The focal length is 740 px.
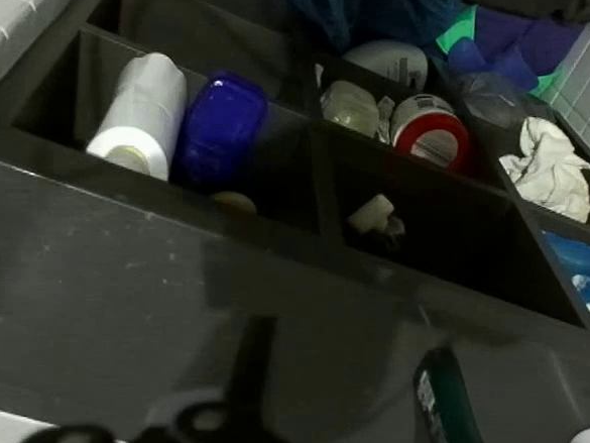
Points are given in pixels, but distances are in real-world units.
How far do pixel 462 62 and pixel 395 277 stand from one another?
891mm

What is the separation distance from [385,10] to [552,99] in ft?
1.472

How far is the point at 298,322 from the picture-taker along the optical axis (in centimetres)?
53.4

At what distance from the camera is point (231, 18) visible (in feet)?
3.184

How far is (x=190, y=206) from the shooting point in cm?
50.8

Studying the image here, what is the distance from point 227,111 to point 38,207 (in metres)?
0.297

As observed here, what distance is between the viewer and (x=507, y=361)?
56.3 centimetres

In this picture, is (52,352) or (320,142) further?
(320,142)

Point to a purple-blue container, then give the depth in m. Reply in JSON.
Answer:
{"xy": [223, 129], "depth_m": 0.742}

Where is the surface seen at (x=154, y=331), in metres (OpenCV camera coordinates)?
(-0.100, 0.079, 0.534)

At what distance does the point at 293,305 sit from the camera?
52.5cm

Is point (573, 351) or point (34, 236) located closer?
point (34, 236)

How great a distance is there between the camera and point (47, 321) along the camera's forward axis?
525 millimetres

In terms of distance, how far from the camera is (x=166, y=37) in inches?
38.46

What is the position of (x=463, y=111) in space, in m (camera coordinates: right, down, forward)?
(0.245, -0.159, 1.068)

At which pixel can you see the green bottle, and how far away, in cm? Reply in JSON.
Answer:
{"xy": [458, 434], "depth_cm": 48.3}

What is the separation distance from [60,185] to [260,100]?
319 mm

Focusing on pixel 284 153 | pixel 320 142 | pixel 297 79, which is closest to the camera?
pixel 320 142

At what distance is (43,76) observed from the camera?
602 millimetres
